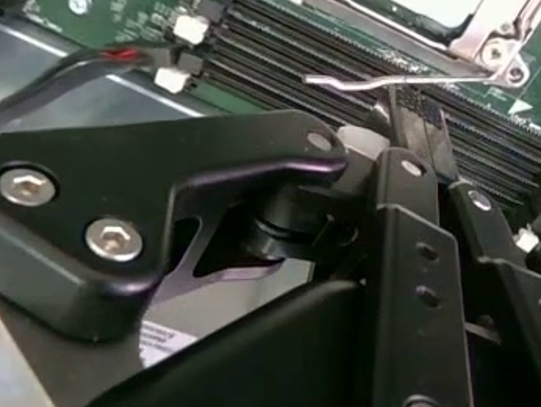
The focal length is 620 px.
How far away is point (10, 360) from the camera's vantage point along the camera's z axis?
0.245ft

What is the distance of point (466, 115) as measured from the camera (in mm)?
215

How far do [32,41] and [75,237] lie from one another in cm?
17.5

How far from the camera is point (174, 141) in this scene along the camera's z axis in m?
0.098

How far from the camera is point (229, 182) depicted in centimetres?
9.9

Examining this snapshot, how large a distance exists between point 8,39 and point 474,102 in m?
0.165

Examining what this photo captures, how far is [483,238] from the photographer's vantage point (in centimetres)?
11.0

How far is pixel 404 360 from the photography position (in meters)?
0.071

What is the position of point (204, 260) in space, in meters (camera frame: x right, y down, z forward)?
(-0.011, 0.010, 0.108)

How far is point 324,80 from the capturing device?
8.53 inches

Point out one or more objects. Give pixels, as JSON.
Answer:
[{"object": "thin wire locking lever", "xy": [351, 85]}]

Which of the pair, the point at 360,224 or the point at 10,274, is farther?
the point at 360,224

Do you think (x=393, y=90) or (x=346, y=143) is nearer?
(x=346, y=143)

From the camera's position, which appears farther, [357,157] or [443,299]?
[357,157]

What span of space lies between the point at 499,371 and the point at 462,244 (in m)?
0.031

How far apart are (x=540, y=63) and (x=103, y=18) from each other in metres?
0.154

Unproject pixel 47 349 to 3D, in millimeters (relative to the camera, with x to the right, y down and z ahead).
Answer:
(-25, 16, 74)

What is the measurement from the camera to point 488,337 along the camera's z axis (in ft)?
0.297
